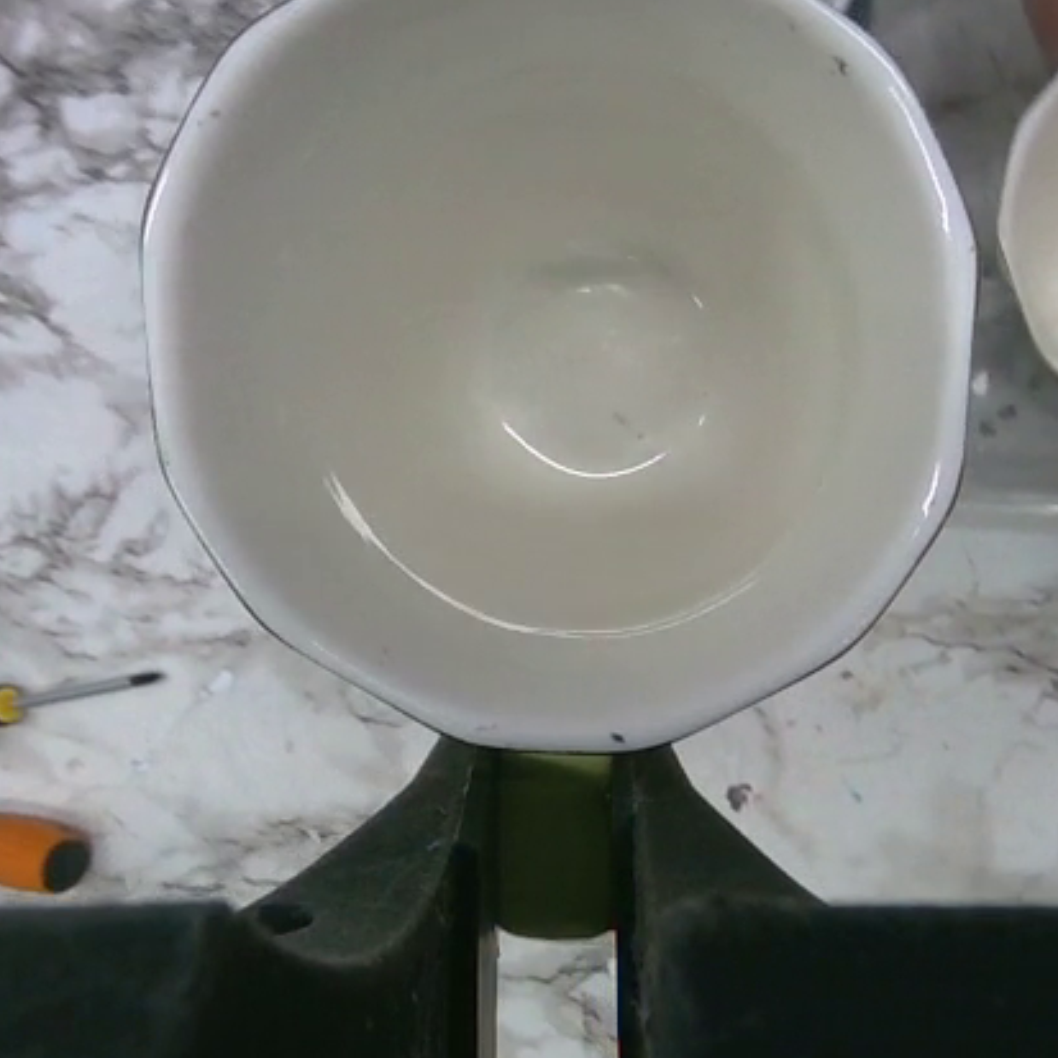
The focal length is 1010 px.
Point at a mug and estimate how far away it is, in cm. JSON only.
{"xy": [564, 370], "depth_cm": 12.3}
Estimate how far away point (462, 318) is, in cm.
11.9
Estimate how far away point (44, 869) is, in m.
0.393
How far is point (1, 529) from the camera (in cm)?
41.7
